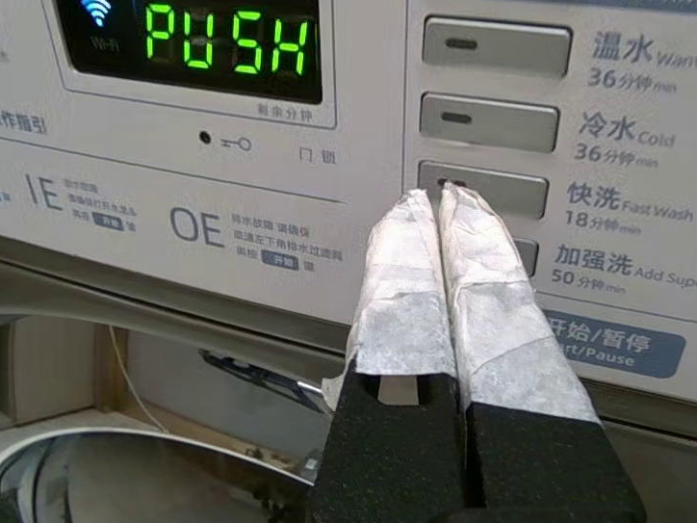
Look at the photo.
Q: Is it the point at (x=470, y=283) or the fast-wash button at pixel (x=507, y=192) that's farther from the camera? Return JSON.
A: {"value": "fast-wash button at pixel (x=507, y=192)"}
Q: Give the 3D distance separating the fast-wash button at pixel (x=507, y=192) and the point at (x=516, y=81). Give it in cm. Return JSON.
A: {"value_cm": 2.7}
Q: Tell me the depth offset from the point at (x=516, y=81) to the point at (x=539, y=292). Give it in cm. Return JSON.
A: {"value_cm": 2.7}
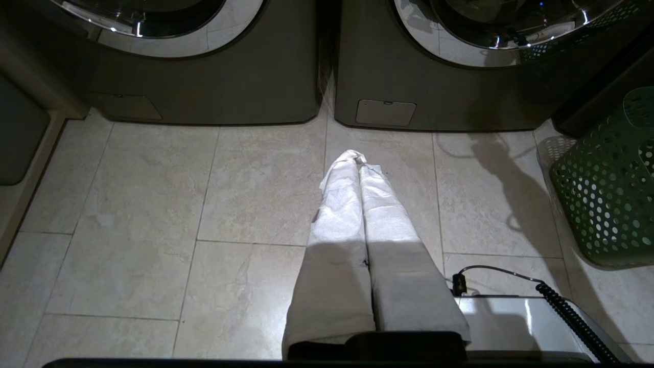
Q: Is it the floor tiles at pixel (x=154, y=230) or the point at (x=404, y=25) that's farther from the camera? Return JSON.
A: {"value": "floor tiles at pixel (x=154, y=230)"}
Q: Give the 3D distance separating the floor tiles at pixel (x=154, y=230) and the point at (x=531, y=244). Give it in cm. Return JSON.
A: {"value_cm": 106.4}
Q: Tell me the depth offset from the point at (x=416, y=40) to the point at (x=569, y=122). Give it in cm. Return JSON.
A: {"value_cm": 32.3}
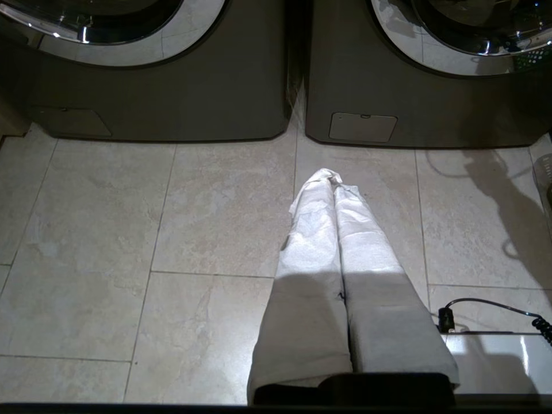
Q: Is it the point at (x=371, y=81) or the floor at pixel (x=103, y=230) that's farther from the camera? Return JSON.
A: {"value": "floor at pixel (x=103, y=230)"}
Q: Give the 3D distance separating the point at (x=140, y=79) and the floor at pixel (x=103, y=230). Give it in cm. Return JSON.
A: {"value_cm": 40.1}
